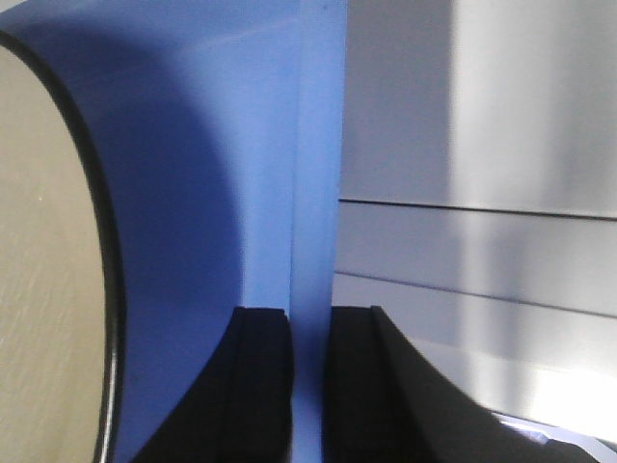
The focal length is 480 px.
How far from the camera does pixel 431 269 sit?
0.192m

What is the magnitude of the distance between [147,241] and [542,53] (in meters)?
0.152

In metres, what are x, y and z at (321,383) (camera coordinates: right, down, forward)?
(0.003, 0.032, 0.092)

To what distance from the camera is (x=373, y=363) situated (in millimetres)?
83

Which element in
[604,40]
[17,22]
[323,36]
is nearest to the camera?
[323,36]

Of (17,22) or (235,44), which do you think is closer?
(235,44)

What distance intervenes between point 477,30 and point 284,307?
0.391 ft

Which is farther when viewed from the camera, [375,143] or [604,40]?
[375,143]

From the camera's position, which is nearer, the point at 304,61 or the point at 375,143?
the point at 304,61

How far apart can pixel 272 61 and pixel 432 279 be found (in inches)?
4.11

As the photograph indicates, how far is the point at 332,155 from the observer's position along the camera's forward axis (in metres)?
0.092

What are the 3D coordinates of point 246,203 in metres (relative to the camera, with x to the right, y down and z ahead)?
(-0.021, -0.004, 0.164)

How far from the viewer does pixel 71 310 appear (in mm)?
155

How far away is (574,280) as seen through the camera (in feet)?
0.549

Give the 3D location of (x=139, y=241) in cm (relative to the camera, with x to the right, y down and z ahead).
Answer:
(-6.1, 0.9, 17.3)

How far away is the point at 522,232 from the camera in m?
0.172

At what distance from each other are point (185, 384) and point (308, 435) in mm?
72

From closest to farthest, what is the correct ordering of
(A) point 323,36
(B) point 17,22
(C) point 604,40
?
1. (A) point 323,36
2. (C) point 604,40
3. (B) point 17,22

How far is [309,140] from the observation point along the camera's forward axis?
9.2cm

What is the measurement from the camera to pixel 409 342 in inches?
3.40

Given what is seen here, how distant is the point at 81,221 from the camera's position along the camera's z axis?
0.149 m

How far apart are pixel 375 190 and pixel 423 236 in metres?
0.029

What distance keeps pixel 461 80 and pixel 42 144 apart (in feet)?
0.480
